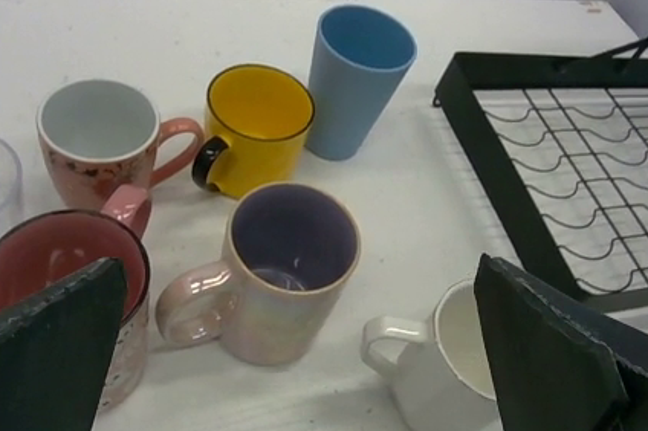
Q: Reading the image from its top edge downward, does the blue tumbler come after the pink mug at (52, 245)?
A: no
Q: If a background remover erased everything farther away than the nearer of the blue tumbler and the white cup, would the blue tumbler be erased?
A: yes
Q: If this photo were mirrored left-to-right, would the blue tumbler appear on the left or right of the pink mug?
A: left
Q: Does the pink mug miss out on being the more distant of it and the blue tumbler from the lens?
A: yes
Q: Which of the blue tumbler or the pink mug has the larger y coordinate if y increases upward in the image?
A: the blue tumbler
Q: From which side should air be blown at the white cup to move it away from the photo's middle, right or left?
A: left
